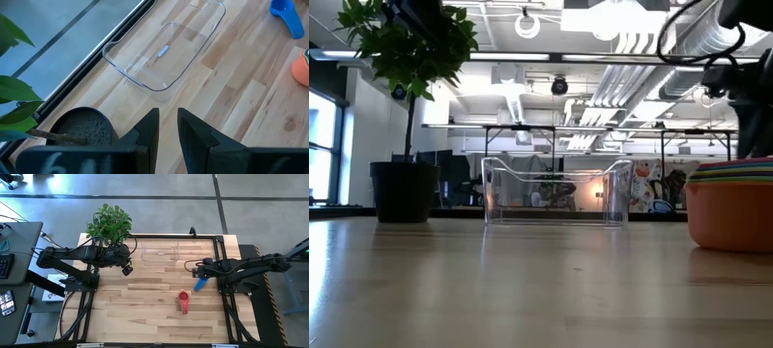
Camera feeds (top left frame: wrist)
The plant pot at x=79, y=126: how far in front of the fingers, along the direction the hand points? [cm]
15.4 centimetres.
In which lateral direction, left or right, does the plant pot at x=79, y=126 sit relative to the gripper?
I'd say left.
